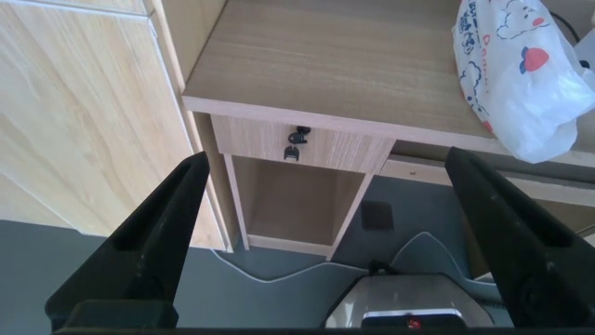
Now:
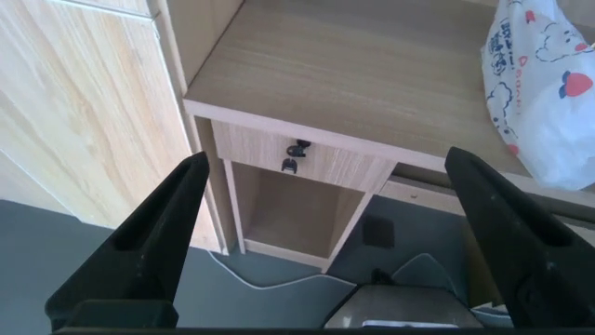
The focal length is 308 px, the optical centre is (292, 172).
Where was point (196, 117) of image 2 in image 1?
[195, 113]
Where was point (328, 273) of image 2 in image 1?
[333, 260]
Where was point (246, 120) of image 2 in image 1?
[246, 111]
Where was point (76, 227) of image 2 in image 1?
[77, 240]
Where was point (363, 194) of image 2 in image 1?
[363, 175]
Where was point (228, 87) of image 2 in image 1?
[225, 81]
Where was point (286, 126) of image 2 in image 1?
[286, 113]
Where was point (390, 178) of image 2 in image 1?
[390, 156]
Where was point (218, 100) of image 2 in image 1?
[216, 94]
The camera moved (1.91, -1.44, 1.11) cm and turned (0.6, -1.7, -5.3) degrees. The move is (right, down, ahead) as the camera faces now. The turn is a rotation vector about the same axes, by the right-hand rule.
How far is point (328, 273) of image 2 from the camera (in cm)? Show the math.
Same point in image 1: (333, 260)
Lens distortion: small
Without the rotation = (333, 260) rotated by (-0.6, 1.7, 5.3) degrees = (334, 268)
Shift in x = 334 - 328 = 6 px, too small to triangulate
Depth ≈ 101.2 cm
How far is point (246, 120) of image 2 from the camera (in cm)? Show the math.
Same point in image 1: (246, 111)
Lens distortion: small
Without the rotation = (246, 111) rotated by (-0.6, 1.7, 5.3) degrees = (261, 111)
Shift in x = 261 - 246 = 15 px
Pixels from centre = 261 - 292 = -31 px
Depth = (focal length * move right - pixels from centre * move ahead) / shift = (308 * 1.91 - (-31) * 1.11) / 15 = (588.28 - (-34.41)) / 15 = 622.69 / 15 = 41.5 cm
